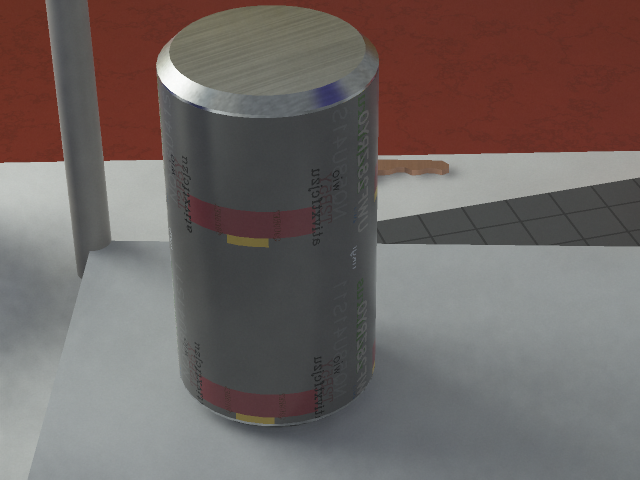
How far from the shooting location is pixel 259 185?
1.480 feet

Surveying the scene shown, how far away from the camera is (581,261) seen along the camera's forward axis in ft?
1.915

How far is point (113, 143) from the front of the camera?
2.046 metres

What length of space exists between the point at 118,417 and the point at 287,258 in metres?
0.090

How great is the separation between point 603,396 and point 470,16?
6.140ft

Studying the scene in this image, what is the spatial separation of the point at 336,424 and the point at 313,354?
0.032m

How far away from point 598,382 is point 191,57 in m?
0.178

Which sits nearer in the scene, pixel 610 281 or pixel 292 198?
pixel 292 198

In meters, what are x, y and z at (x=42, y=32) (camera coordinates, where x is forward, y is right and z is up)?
(2.314, -0.409, 0.306)

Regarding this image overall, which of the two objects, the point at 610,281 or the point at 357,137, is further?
the point at 610,281

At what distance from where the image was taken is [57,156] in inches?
79.52

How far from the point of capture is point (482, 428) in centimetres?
50.6

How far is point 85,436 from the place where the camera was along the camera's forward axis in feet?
1.656

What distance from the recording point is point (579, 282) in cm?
57.3

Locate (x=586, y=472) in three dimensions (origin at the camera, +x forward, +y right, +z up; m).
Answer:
(0.489, 0.083, -0.072)

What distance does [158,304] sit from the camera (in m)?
0.564

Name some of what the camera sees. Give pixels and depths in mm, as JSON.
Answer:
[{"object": "can", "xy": [272, 210], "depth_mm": 456}]

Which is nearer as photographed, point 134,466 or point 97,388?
point 134,466
